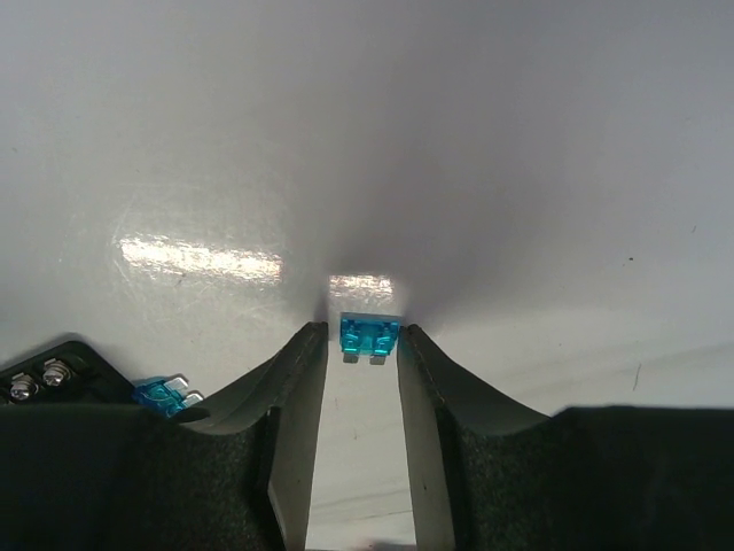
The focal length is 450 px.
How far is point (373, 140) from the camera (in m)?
0.114
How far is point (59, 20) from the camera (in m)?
0.098
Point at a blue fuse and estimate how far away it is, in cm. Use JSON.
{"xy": [365, 333], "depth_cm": 14.7}
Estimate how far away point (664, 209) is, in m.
0.126
